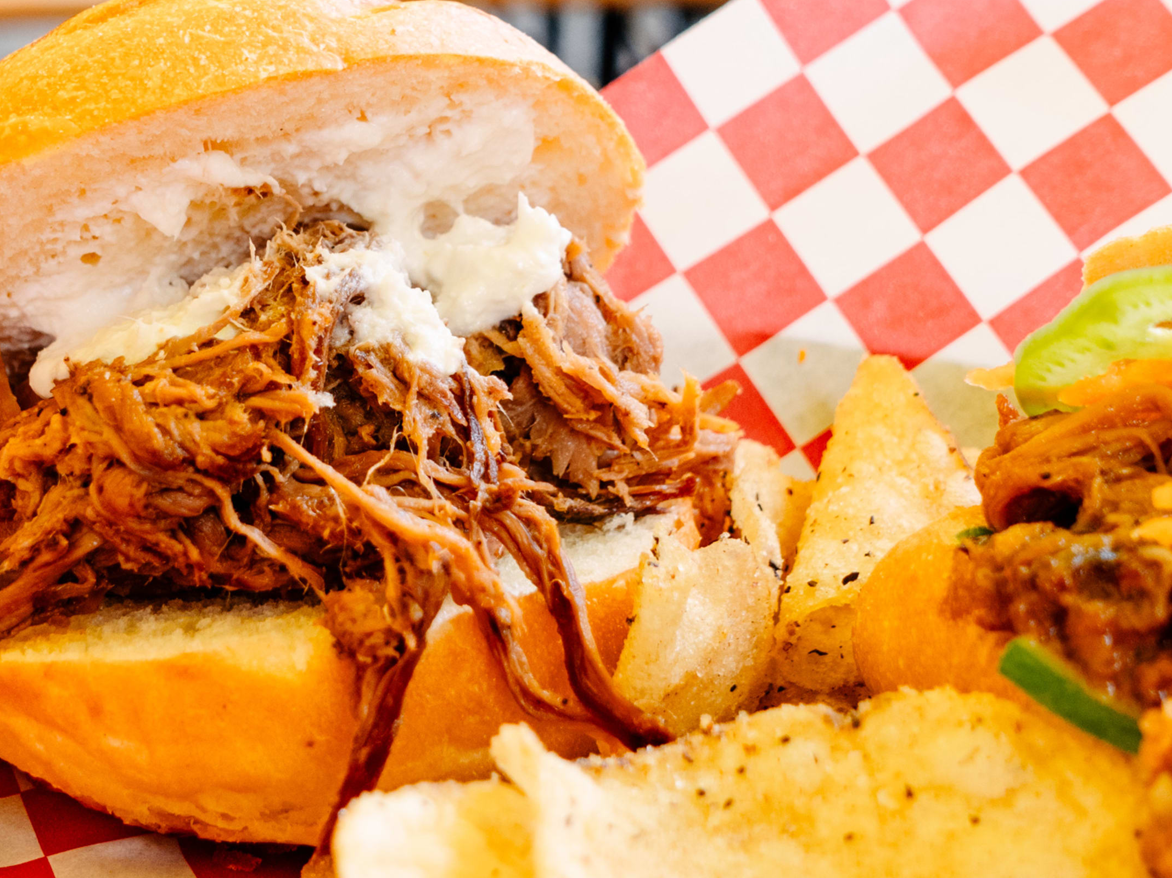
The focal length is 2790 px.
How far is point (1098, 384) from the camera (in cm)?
28.5
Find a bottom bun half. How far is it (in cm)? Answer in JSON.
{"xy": [290, 687], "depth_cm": 28.8}
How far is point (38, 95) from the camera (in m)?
0.301
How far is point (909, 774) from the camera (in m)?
0.264
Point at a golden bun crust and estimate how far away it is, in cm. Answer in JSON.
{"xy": [184, 108], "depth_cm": 29.6}
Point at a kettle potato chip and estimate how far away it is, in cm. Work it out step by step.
Position in the image: (863, 519)
Edges: (796, 687), (914, 384)
Span in the image = sqrt((914 - 796)^2 + (687 - 384)^2) = 325 px
Real span: about 3.7 cm
Distance from the camera = focal length * real span / span in the image = 2790 * 3.7 / 325 = 31.8 cm
